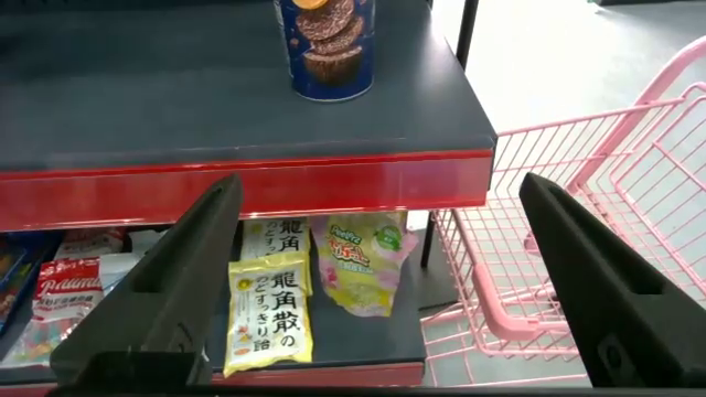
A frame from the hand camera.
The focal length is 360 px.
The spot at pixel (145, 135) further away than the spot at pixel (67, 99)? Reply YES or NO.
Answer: NO
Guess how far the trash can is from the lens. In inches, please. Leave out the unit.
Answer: Not in the image
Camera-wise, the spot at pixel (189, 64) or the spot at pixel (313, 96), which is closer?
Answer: spot at pixel (313, 96)
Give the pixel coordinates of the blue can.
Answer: (327, 50)
